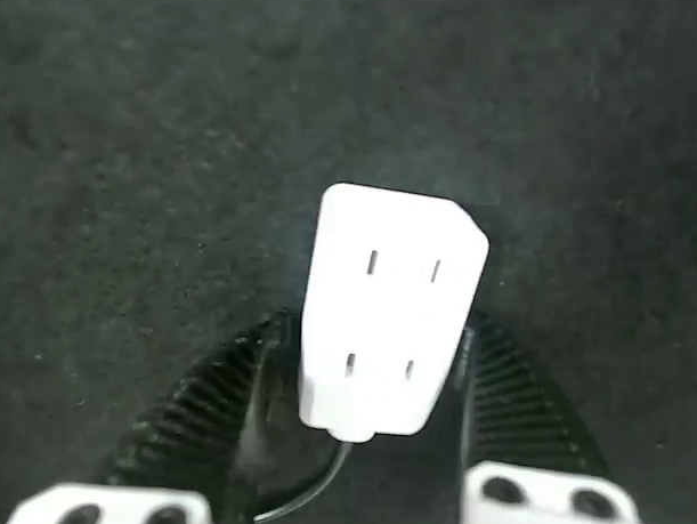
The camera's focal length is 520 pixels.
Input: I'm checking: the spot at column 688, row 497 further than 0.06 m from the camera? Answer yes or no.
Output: Yes.
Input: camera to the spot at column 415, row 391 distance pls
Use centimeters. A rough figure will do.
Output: 10 cm.
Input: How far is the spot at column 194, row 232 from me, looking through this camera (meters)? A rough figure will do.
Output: 0.11 m.
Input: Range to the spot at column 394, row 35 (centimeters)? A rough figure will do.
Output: 10 cm.
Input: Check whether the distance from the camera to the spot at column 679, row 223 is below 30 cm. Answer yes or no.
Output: Yes.
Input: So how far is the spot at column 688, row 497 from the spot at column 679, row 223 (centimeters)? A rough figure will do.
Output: 8 cm.
